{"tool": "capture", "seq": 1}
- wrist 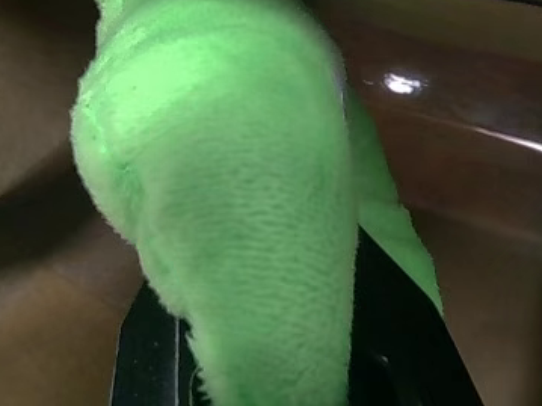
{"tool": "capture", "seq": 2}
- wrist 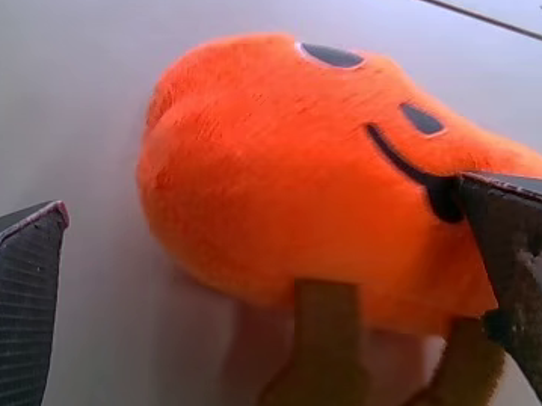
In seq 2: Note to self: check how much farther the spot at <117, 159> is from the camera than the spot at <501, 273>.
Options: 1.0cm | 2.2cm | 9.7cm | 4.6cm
4.6cm
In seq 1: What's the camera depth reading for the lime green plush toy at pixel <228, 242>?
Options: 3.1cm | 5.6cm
5.6cm
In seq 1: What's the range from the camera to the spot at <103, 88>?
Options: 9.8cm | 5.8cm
5.8cm
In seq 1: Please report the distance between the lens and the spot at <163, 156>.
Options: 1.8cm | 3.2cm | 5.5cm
5.5cm
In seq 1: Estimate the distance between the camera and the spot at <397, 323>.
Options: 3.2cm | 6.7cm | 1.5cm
6.7cm
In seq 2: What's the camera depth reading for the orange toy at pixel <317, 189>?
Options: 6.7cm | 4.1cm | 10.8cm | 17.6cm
10.8cm
